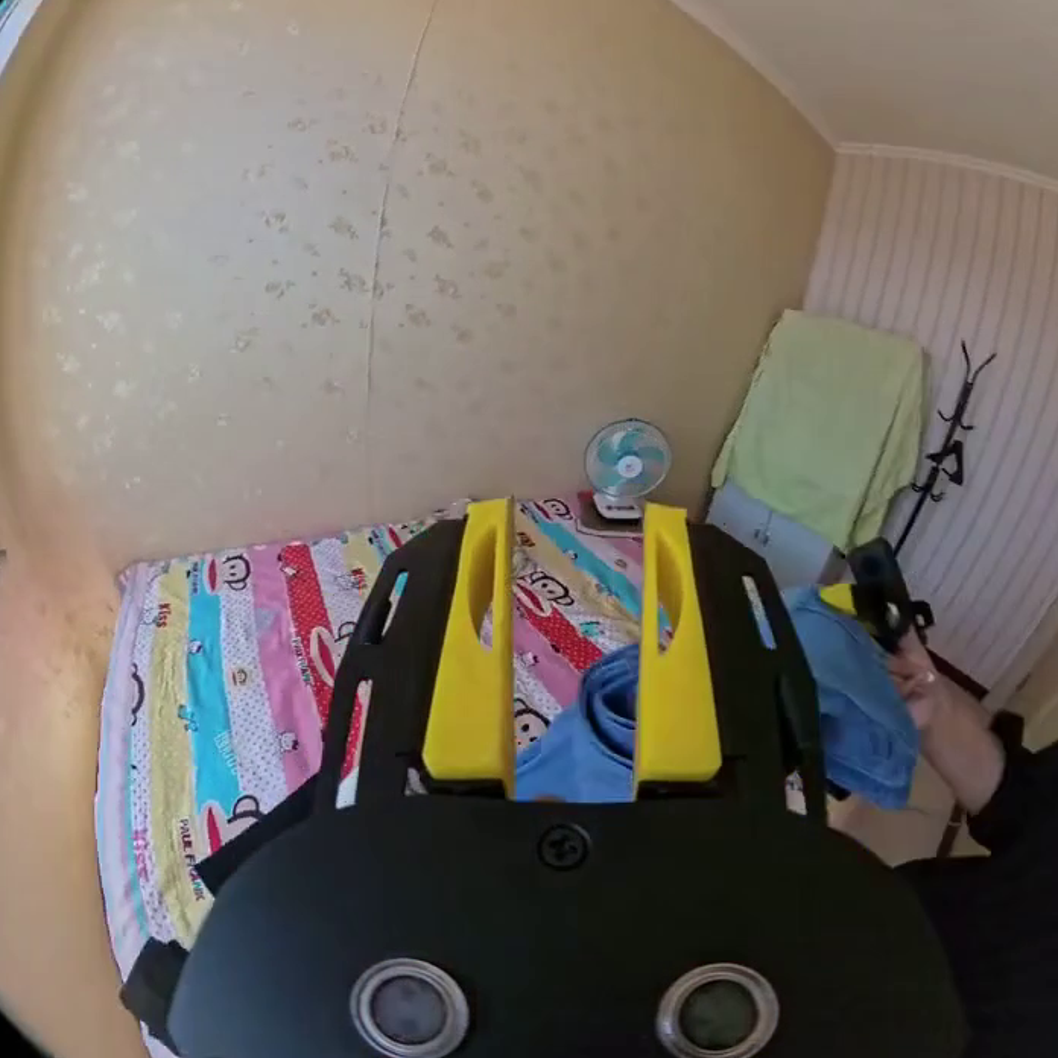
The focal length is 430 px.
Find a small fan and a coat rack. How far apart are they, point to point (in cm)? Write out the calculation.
Small fan: pixel (627, 465), depth ≈ 174.8 cm
Coat rack: pixel (946, 453), depth ≈ 185.1 cm
Gap in the image plane ≈ 182.2 cm
Depth gap = 185.1 - 174.8 = 10.3 cm
Total distance = sqrt(gap in the image plane^2 + depth gap^2) = sqrt(182.2^2 + 10.3^2) = 182.5 cm
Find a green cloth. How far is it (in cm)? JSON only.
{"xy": [830, 417], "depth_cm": 212.2}
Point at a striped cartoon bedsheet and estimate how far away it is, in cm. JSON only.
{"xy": [228, 695], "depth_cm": 75.0}
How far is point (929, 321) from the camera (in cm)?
186.7
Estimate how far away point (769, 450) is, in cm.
236.3
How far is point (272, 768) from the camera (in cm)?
65.5
